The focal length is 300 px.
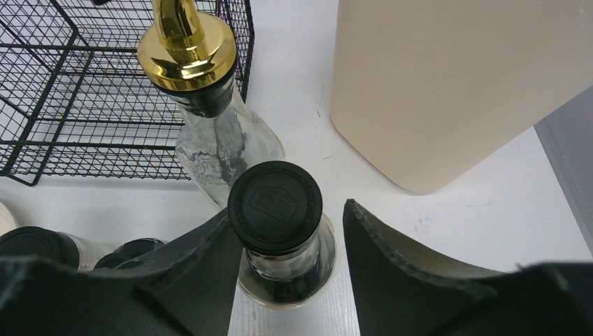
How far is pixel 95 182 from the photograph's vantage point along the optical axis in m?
0.370

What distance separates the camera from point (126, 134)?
1.302 feet

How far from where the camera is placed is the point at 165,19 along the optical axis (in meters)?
0.098

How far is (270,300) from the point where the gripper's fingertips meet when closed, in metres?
0.050

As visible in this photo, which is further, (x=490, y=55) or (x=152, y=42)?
(x=490, y=55)

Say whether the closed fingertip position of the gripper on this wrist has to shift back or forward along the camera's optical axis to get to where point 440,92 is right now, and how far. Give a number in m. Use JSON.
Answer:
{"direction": "forward", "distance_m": 0.066}

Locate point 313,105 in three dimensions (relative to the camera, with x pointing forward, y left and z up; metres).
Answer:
(0.420, -0.023, 0.091)

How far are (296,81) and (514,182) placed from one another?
0.313 meters

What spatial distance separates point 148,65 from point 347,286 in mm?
288

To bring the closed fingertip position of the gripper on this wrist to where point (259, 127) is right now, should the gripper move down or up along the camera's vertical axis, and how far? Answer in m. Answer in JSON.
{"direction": "up", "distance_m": 0.041}

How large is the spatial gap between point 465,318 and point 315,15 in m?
0.529

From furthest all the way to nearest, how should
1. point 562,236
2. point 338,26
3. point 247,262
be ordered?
point 562,236 > point 338,26 > point 247,262

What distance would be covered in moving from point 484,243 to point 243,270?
12.01 inches

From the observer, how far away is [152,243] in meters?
0.229

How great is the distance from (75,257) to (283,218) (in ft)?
0.769

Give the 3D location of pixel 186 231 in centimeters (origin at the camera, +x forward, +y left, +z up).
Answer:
(34.5, 12.7, -6.9)

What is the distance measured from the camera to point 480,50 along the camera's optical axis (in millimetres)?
172

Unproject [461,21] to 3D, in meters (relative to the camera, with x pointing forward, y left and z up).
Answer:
(0.168, -0.092, 0.084)

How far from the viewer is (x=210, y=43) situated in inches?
4.22

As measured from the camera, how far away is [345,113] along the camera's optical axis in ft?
1.128

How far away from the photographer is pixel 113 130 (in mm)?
399

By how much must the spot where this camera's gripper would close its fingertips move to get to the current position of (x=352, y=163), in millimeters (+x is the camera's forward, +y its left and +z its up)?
(232, -71, 27)

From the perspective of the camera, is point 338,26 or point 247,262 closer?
point 247,262

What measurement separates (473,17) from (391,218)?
0.773 ft

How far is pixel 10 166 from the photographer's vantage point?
335mm

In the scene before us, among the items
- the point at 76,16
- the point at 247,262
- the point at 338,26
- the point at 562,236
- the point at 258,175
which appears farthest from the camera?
the point at 76,16

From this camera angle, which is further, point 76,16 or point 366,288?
point 76,16
